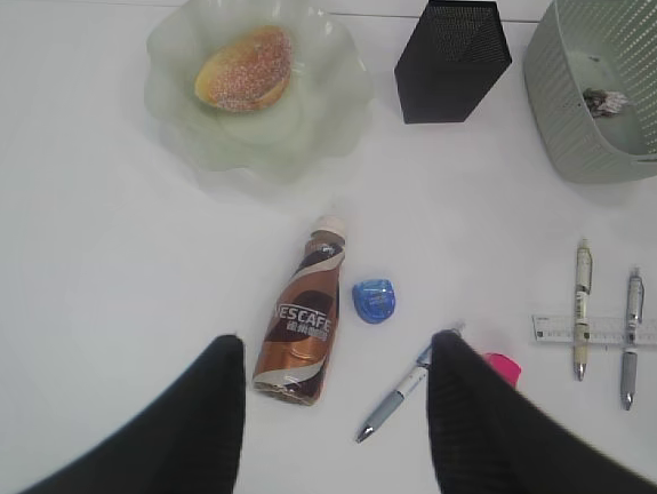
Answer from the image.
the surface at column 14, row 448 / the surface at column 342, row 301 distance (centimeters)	29.0
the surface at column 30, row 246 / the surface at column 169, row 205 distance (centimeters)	12.2
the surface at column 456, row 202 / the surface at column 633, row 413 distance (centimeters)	26.2
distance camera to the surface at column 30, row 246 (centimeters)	49.5
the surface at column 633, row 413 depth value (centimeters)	55.1
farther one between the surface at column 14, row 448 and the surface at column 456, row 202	surface at column 456, row 202
